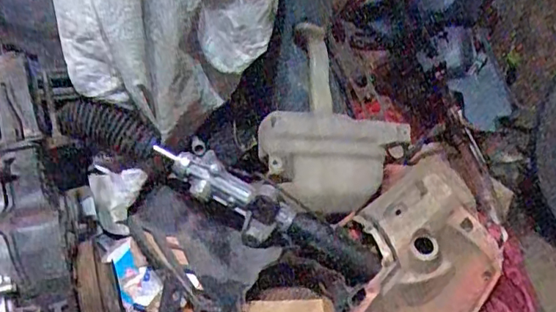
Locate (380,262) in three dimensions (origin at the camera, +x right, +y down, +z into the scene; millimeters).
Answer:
(177, 184, 947)

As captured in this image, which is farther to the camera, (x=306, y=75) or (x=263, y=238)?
(x=306, y=75)

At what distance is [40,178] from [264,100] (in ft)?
1.889

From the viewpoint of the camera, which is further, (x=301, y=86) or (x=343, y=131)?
(x=301, y=86)

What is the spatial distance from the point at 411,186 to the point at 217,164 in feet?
1.121

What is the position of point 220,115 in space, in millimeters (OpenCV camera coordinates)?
(-122, -86, 1163)

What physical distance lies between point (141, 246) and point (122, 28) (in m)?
0.415

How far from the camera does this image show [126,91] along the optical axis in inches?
34.61

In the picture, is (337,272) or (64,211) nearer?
(64,211)

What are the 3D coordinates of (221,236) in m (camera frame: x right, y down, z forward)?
(-0.103, 0.145, 0.992)

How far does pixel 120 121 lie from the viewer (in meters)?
0.907

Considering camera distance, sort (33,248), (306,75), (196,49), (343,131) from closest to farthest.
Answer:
(33,248), (196,49), (343,131), (306,75)

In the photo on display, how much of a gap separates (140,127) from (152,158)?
6.6cm

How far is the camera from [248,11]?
0.870 metres

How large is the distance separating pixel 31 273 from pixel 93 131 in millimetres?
339

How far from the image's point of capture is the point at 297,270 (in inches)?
37.98

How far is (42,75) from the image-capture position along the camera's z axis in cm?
86.4

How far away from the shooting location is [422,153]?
1168mm

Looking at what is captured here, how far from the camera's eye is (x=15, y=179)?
0.682 m

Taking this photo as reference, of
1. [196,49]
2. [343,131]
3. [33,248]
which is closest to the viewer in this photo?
[33,248]

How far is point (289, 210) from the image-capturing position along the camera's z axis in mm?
958

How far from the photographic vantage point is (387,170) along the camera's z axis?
1.153 meters

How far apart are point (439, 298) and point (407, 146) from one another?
0.333m
